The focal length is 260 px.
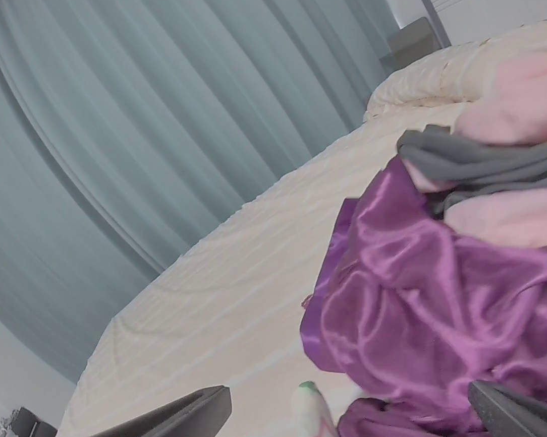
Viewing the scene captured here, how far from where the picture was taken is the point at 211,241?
0.893 metres

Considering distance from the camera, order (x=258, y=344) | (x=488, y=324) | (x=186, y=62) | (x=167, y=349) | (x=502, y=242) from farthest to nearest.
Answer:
(x=186, y=62) > (x=167, y=349) > (x=258, y=344) > (x=502, y=242) > (x=488, y=324)

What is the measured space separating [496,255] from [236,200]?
4.245 ft

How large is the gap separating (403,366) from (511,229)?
85mm

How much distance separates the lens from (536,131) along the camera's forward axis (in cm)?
8.9

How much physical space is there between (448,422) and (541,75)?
0.623ft

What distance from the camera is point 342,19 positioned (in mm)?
1110

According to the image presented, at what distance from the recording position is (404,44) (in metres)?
1.014

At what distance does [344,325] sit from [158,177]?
1.341 metres

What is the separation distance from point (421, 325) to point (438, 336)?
13 millimetres

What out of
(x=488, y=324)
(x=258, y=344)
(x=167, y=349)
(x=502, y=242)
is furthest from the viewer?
(x=167, y=349)

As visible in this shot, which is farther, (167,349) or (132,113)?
(132,113)

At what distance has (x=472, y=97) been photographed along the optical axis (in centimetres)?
38.3

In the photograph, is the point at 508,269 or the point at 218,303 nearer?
the point at 508,269

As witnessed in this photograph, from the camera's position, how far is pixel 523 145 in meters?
0.098

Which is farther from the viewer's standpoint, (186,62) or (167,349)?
(186,62)

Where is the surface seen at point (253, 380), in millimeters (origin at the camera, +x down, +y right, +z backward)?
(161, -28, -238)

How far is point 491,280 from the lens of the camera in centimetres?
7.2

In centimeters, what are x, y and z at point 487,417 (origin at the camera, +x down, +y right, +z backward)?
(6.3, 6.5, -4.9)

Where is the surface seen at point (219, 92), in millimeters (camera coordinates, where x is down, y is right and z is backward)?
(-572, -260, -1179)

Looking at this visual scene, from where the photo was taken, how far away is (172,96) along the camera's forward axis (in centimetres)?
117.9

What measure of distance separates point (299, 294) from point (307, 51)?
121.9 cm

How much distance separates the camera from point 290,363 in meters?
0.223
